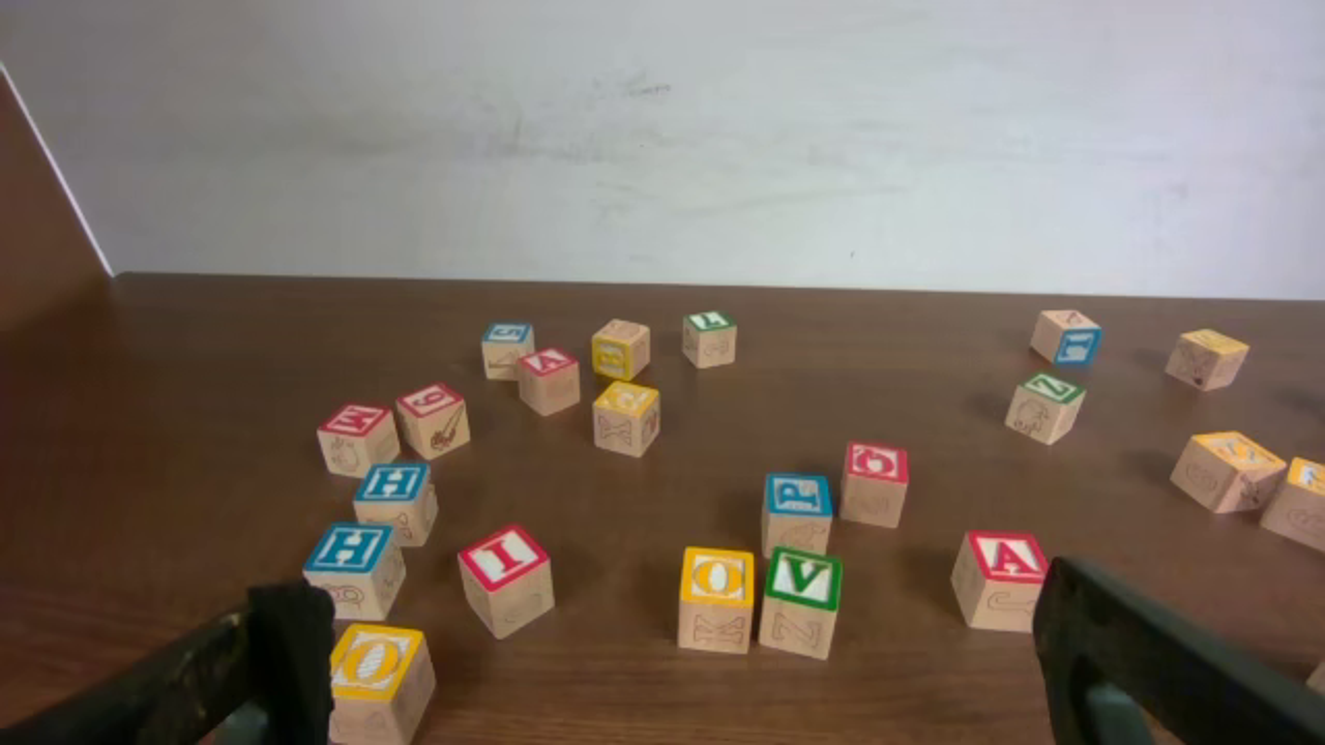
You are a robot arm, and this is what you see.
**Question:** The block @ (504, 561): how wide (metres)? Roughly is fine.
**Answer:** 0.04 metres

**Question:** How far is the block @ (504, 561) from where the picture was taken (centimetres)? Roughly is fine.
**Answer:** 29 centimetres

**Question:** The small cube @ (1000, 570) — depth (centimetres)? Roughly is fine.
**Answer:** 29 centimetres

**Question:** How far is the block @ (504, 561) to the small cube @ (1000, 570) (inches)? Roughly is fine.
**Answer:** 8 inches

